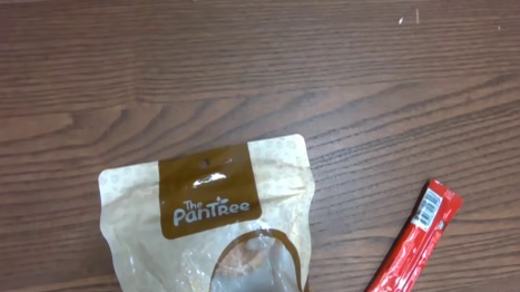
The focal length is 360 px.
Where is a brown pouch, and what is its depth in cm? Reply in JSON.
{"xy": [219, 253], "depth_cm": 25.3}
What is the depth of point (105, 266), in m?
0.27
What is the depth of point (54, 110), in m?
0.27
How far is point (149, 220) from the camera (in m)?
0.25
